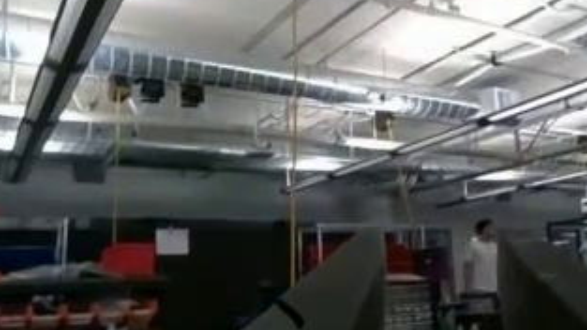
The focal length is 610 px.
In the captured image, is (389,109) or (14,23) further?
(389,109)

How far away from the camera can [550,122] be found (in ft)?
17.214

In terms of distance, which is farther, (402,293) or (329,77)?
(329,77)

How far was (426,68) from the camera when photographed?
4.680 m

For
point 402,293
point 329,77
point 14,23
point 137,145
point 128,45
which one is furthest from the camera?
point 137,145

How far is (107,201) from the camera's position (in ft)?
17.618

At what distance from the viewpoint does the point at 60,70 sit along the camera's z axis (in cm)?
359.7

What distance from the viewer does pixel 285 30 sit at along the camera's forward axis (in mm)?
4124

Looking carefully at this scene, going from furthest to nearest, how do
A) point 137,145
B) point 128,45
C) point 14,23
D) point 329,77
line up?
point 137,145 → point 329,77 → point 128,45 → point 14,23

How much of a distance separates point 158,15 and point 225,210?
2.117 metres

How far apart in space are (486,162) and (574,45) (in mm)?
1557

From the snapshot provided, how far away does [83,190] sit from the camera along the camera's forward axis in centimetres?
535.1

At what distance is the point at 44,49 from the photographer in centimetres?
367.4

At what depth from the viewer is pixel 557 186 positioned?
214.23 inches

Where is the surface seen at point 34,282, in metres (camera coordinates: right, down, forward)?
(-0.885, 0.405, 2.255)

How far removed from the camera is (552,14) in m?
3.820

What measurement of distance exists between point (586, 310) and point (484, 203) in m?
5.837

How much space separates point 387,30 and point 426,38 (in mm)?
311

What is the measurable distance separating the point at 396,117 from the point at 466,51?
1.040 metres

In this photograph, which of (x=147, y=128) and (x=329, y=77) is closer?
(x=329, y=77)

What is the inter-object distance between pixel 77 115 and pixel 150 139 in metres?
0.580

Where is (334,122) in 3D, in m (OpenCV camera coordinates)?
(0.376, -0.370, 5.314)

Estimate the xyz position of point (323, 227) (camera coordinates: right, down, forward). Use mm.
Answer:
(296, 579, 5651)
